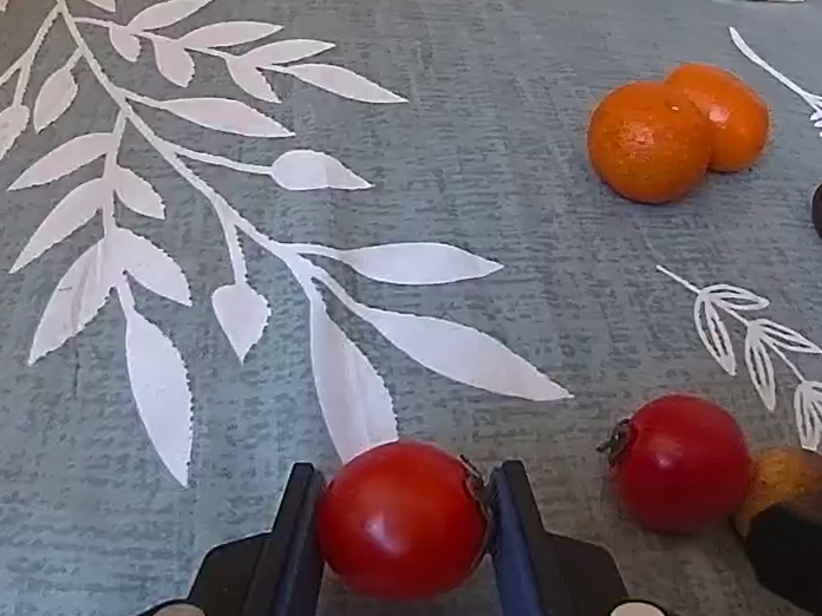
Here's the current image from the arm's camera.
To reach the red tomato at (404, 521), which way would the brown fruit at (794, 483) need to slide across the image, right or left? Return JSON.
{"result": "left"}
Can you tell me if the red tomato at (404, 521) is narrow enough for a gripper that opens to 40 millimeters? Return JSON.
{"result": true}
